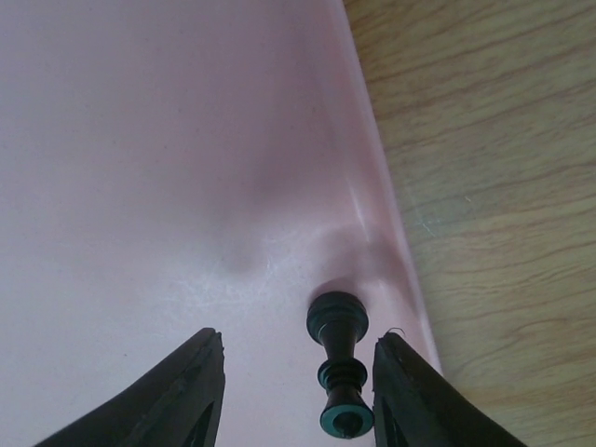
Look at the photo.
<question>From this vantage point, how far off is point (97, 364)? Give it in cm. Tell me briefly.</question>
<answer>Somewhere near 12.9 cm.</answer>
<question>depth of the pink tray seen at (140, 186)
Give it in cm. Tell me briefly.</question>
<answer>About 9.9 cm from the camera.</answer>
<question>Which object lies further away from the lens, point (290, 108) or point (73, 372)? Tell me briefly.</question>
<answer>Point (73, 372), I'd say.</answer>
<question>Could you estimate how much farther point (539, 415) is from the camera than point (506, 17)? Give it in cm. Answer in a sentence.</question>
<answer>Depth difference is 6.1 cm.</answer>
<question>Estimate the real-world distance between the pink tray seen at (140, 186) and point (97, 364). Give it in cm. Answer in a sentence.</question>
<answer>The distance is about 7.4 cm.</answer>
